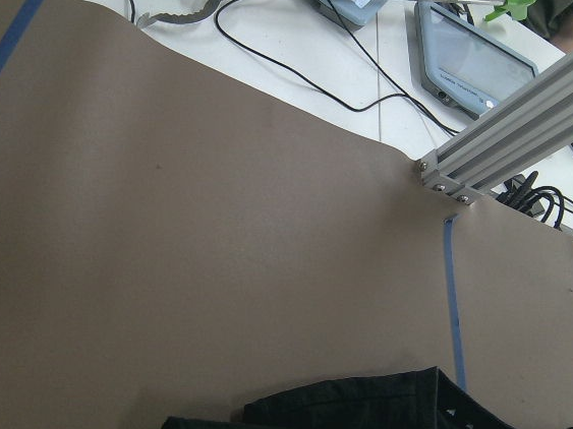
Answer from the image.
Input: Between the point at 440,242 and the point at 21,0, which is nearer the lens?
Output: point at 21,0
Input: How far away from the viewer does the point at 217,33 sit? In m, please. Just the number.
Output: 0.588
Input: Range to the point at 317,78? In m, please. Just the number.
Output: 0.648
